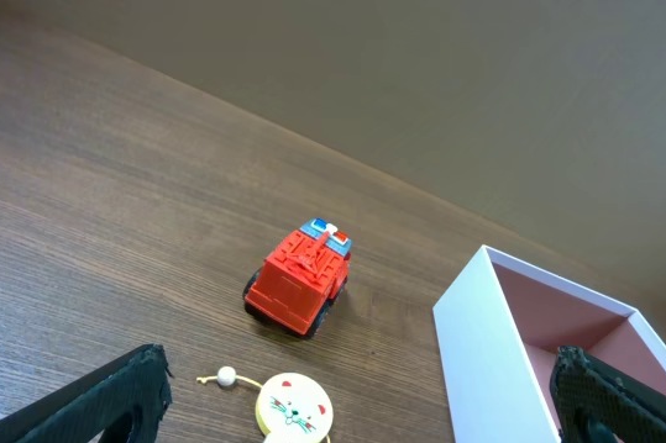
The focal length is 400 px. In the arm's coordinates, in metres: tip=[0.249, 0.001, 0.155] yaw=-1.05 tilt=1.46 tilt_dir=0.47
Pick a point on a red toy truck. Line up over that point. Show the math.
Red toy truck: pixel (295, 285)
Where the gripper would land: below the image
Gap right in the image ≈ 0.004 m
Gap up in the image ≈ 0.141 m
Image right, in the arm's axes = (cos(yaw), sin(yaw)) = (cos(-1.05), sin(-1.05)) = (0.498, -0.867)
Image up, in the arm's axes = (-sin(yaw), cos(yaw)) = (0.867, 0.498)
Move = gap right × image right + gap up × image up = 0.004 × (0.498, -0.867) + 0.141 × (0.867, 0.498) = (0.124, 0.067) m
Goal = tip + move = (0.249, 0.001) + (0.124, 0.067) = (0.373, 0.068) m
Length of the move = √(0.124² + 0.067²) = 0.141 m
Lined up to begin with (within 0.02 m)? 0.141 ≥ 0.02, so no
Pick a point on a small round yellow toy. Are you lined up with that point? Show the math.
Small round yellow toy: pixel (293, 401)
Where the gripper would land: below the image
Gap right in the image ≈ 0.028 m
Gap up in the image ≈ 0.090 m
Image right, in the arm's axes = (cos(yaw), sin(yaw)) = (cos(-1.05), sin(-1.05)) = (0.498, -0.867)
Image up, in the arm's axes = (-sin(yaw), cos(yaw)) = (0.867, 0.498)
Move = gap right × image right + gap up × image up = 0.028 × (0.498, -0.867) + 0.090 × (0.867, 0.498) = (0.092, 0.021) m
Goal = tip + move = (0.249, 0.001) + (0.092, 0.021) = (0.341, 0.022) m
Length of the move = √(0.092² + 0.021²) = 0.094 m
Lined up (within 0.02 m)? 0.094 ≥ 0.02, so no
